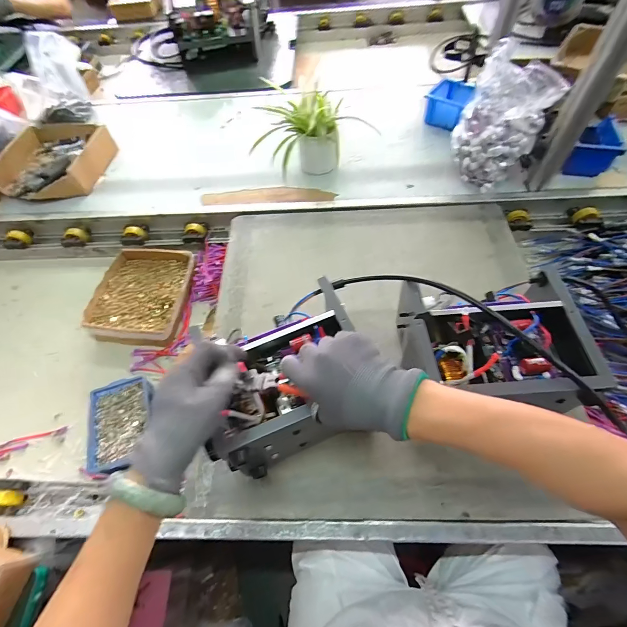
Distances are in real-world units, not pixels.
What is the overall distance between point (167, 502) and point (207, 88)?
4.096ft

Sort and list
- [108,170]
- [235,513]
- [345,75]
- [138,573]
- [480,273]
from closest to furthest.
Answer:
[138,573] → [235,513] → [480,273] → [108,170] → [345,75]

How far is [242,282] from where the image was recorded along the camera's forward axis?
0.686 m

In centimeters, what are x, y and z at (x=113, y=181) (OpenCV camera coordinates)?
(-51.1, -33.6, 86.6)

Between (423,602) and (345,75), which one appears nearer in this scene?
(423,602)

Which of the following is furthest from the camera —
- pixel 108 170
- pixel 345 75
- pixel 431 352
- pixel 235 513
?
pixel 345 75

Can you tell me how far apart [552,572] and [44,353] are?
0.998m

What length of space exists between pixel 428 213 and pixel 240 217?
0.420m

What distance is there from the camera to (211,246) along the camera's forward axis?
0.780 meters

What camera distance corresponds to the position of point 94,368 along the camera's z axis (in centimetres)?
68.7

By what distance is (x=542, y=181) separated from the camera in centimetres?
73.3

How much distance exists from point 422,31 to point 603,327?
1359 millimetres

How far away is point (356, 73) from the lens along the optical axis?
1.296m

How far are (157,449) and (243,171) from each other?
2.308 feet

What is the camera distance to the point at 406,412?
0.299 meters

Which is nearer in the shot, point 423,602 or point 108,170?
point 423,602

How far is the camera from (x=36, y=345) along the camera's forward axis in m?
0.718

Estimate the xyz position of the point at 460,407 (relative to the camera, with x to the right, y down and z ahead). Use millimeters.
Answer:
(133, 85, 306)

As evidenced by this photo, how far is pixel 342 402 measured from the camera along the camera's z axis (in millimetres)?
316

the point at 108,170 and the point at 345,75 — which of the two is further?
the point at 345,75

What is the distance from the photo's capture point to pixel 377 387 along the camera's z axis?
0.308 meters

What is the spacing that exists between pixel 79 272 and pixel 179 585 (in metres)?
0.893

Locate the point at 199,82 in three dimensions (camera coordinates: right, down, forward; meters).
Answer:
(-0.377, -0.766, 1.127)
